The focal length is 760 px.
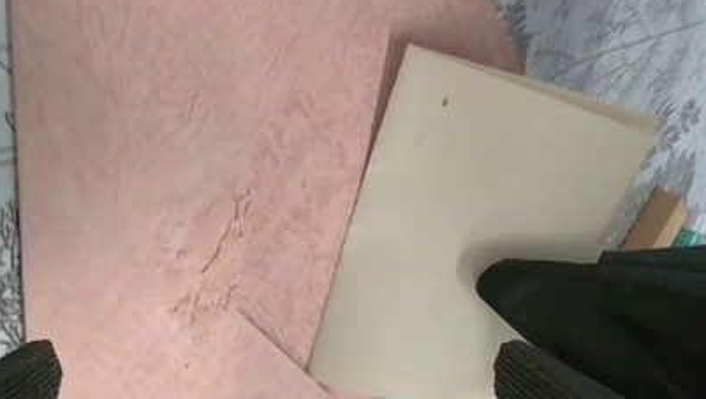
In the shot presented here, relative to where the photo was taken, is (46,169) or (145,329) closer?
(46,169)

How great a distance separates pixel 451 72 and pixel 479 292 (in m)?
0.07

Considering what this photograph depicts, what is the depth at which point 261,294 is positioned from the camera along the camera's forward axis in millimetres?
209

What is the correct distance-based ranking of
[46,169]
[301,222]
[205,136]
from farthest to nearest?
[301,222], [205,136], [46,169]

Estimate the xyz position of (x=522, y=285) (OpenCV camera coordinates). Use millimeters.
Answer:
(50, 26, 229)

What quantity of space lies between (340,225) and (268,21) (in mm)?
69

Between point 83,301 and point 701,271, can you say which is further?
point 701,271

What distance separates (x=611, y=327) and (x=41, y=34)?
0.562 feet

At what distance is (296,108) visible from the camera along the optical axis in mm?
196

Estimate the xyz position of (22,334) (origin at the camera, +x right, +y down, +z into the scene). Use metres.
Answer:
(-0.073, 0.030, 0.158)

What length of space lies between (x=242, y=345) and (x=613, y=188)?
11.3 centimetres

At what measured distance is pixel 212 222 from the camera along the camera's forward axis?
18.7 centimetres

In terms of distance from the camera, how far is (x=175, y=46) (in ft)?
0.54

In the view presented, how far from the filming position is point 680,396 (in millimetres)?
219

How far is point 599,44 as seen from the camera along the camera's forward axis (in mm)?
313

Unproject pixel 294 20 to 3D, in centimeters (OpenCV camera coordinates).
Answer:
(-1.5, -4.3, 18.5)

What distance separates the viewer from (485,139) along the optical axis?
0.22 meters

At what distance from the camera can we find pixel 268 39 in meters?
0.18

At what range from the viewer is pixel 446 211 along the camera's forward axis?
0.750 feet

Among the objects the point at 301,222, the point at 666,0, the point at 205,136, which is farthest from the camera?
the point at 666,0

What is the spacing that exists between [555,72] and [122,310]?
19.2cm

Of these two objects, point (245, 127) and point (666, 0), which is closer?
point (245, 127)

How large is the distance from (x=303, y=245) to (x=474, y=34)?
0.286ft
